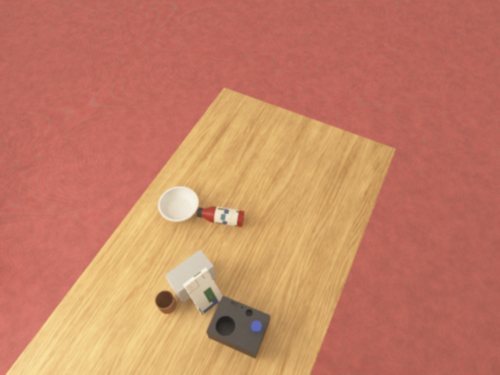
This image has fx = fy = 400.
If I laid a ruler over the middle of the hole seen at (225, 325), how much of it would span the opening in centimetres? about 4.8 centimetres
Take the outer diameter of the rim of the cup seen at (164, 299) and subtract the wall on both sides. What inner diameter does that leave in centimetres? about 4.6 centimetres
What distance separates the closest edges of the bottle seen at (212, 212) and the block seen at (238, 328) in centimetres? about 22.4 centimetres
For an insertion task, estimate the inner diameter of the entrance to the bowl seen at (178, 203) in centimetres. about 11.3 centimetres
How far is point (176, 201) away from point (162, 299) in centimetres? about 30.8 centimetres
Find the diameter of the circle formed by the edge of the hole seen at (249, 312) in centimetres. about 1.8 centimetres
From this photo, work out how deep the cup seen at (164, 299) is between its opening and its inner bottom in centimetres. about 4.7 centimetres
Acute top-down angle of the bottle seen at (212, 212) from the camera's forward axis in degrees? about 80 deg
